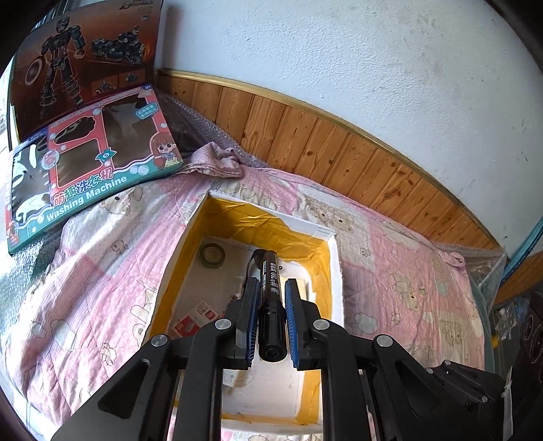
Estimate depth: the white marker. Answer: No white marker in this image.
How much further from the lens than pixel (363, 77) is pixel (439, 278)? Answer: About 0.185 metres.
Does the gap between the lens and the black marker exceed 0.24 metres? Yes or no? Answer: No.
